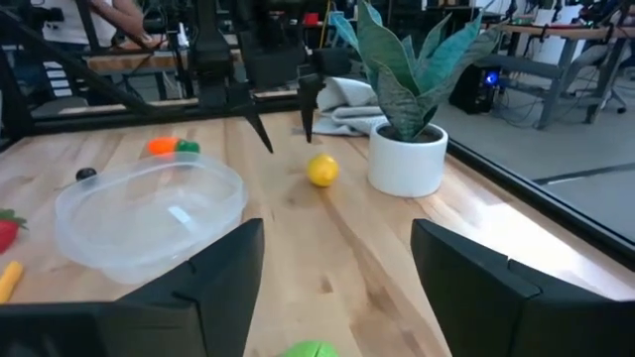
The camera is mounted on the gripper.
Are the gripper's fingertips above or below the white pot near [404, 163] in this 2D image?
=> below
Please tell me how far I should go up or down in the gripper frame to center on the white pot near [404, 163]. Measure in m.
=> down 0.067m
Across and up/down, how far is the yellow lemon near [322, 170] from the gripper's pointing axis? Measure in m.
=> left 0.002m, then down 0.086m
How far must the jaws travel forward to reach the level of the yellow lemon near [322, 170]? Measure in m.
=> approximately 0.308m
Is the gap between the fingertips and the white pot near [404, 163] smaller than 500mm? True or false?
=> true
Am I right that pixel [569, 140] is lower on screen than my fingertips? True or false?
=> false
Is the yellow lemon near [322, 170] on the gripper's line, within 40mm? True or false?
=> false
